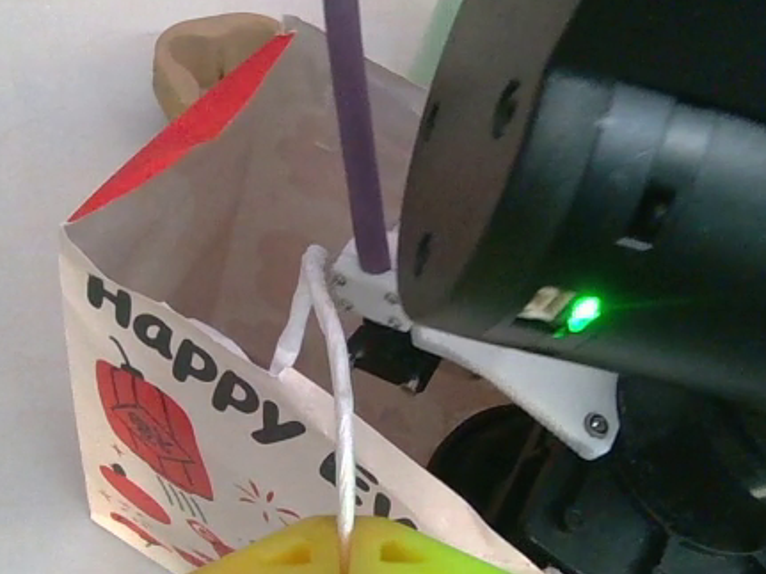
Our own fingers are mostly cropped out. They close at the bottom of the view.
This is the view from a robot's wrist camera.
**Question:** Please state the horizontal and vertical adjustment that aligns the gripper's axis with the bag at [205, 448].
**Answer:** 40 mm left, then 55 mm down

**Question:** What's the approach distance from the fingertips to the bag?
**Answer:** 92 mm

